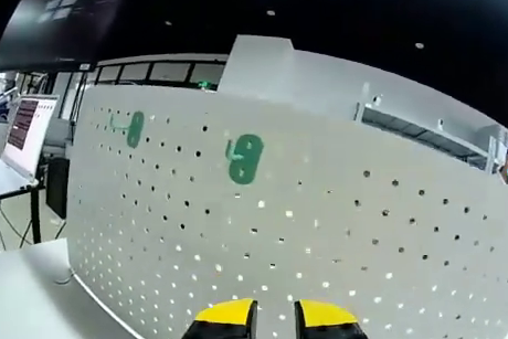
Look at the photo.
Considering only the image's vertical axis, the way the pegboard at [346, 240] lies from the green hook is down.
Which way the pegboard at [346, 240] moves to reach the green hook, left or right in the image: left.
